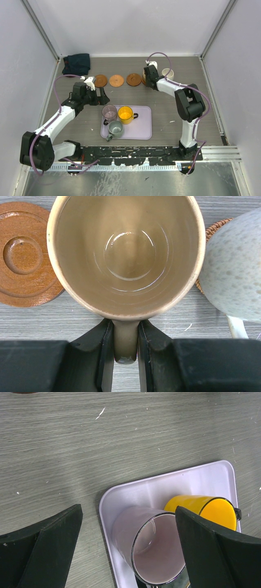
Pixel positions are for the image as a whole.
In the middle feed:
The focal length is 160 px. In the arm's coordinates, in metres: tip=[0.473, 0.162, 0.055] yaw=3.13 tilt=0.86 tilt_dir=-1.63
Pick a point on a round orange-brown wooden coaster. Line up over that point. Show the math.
Round orange-brown wooden coaster: at (24, 253)
Where the gripper would land: (125, 314)
Gap right in the picture ≈ -0.108 m
Gap up in the picture ≈ 0.064 m
Picture right, in the arm's axes = (cos(yaw), sin(yaw)) = (cos(3.13), sin(3.13)) = (-1.000, 0.012)
Picture up, in the arm's axes = (-sin(yaw), cos(yaw)) = (-0.012, -1.000)
Move = gap right × picture right + gap up × picture up = -0.108 × (-1.000, 0.012) + 0.064 × (-0.012, -1.000) = (0.107, -0.065) m
Goal = tip + move = (0.473, 0.162) + (0.107, -0.065) = (0.580, 0.097) m
Length of the move = √(0.107² + (-0.065)²) = 0.125 m
Lined up already (within 0.02 m)? 0.125 ≥ 0.02, so no
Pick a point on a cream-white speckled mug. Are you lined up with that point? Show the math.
Cream-white speckled mug: at (232, 261)
Where the gripper would land: (125, 314)
Gap right in the picture ≈ 0.075 m
Gap up in the picture ≈ 0.043 m
Picture right, in the arm's axes = (cos(yaw), sin(yaw)) = (cos(3.13), sin(3.13)) = (-1.000, 0.012)
Picture up, in the arm's axes = (-sin(yaw), cos(yaw)) = (-0.012, -1.000)
Move = gap right × picture right + gap up × picture up = 0.075 × (-1.000, 0.012) + 0.043 × (-0.012, -1.000) = (-0.076, -0.042) m
Goal = tip + move = (0.473, 0.162) + (-0.076, -0.042) = (0.397, 0.120) m
Length of the move = √((-0.076)² + (-0.042)²) = 0.087 m
Lined up (within 0.02 m)? 0.087 ≥ 0.02, so no
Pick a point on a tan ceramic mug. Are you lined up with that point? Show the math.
Tan ceramic mug: at (126, 249)
Where the gripper would land: (125, 314)
Gap right in the picture ≈ 0.001 m
Gap up in the picture ≈ 0.063 m
Picture right, in the arm's axes = (cos(yaw), sin(yaw)) = (cos(3.13), sin(3.13)) = (-1.000, 0.012)
Picture up, in the arm's axes = (-sin(yaw), cos(yaw)) = (-0.012, -1.000)
Move = gap right × picture right + gap up × picture up = 0.001 × (-1.000, 0.012) + 0.063 × (-0.012, -1.000) = (-0.002, -0.063) m
Goal = tip + move = (0.473, 0.162) + (-0.002, -0.063) = (0.471, 0.099) m
Length of the move = √((-0.002)² + (-0.063)²) = 0.063 m
Lined up (within 0.02 m)? 0.063 ≥ 0.02, so no
